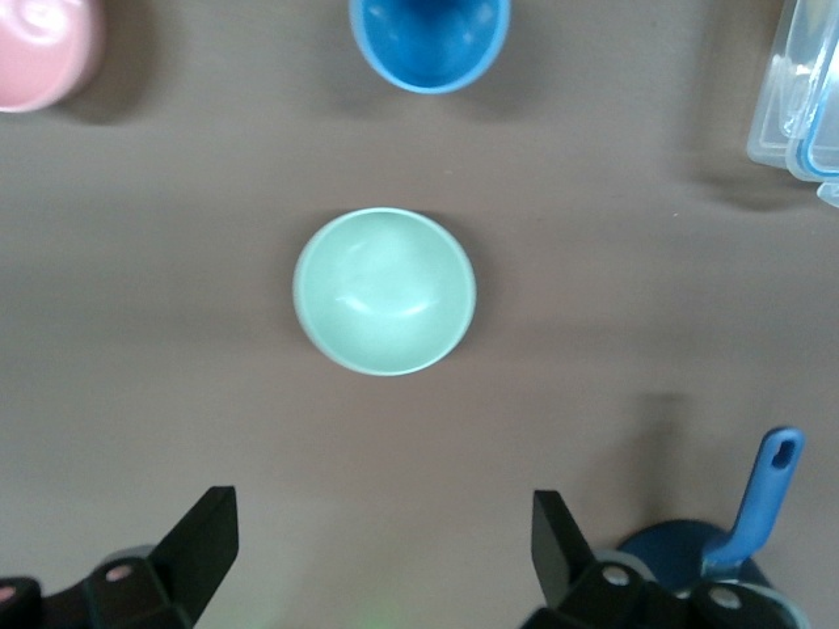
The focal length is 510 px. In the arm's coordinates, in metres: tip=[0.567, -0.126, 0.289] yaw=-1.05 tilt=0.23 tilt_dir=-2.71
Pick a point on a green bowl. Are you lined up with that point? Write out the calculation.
Green bowl: pixel (383, 275)
Where the gripper would land: (412, 274)
Offset right in the picture ≈ -0.026 m
Offset up in the picture ≈ -0.003 m
Picture right, in the arm's axes = (cos(yaw), sin(yaw)) = (cos(-1.05), sin(-1.05)) = (0.498, -0.867)
Picture up, in the arm's axes = (-sin(yaw), cos(yaw)) = (0.867, 0.498)
Move = offset right · picture right + offset up · picture up = -0.026 · (0.498, -0.867) + (-0.003) · (0.867, 0.498) = (-0.016, 0.021) m
New position = tip + move = (0.567, -0.126) + (-0.016, 0.021) = (0.551, -0.105) m
Length of the move = √((-0.016)² + 0.021²) = 0.026 m
Lined up (within 0.02 m)? 0.026 ≥ 0.02, so no
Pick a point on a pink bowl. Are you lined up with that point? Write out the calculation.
Pink bowl: pixel (50, 38)
Where the gripper would land: (412, 274)
Offset right in the picture ≈ -0.259 m
Offset up in the picture ≈ 0.180 m
Picture right, in the arm's axes = (cos(yaw), sin(yaw)) = (cos(-1.05), sin(-1.05)) = (0.498, -0.867)
Picture up, in the arm's axes = (-sin(yaw), cos(yaw)) = (0.867, 0.498)
Move = offset right · picture right + offset up · picture up = -0.259 · (0.498, -0.867) + 0.180 · (0.867, 0.498) = (0.027, 0.314) m
New position = tip + move = (0.567, -0.126) + (0.027, 0.314) = (0.594, 0.188) m
Length of the move = √(0.027² + 0.314²) = 0.315 m
Lined up (within 0.02 m)? 0.315 ≥ 0.02, so no
